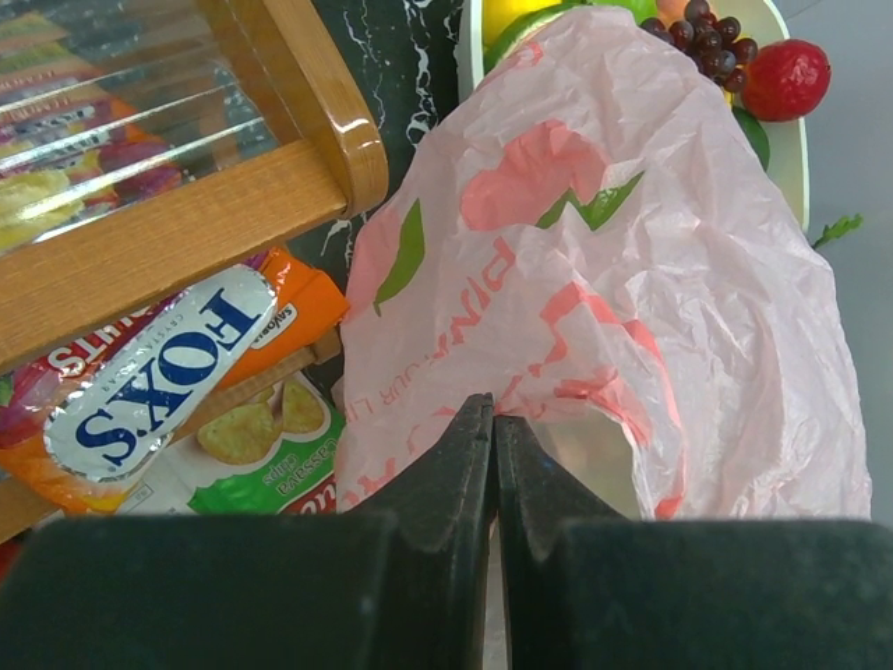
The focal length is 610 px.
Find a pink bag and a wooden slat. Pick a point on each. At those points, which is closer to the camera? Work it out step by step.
Pink bag: pixel (592, 275), depth ~ 17.4 cm
Wooden slat: pixel (21, 303), depth ~ 12.0 cm
Compare the depths: 12.0 < 17.4
Closer: wooden slat
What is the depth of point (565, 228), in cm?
18.2
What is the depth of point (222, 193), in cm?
13.9
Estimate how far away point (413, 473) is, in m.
0.095
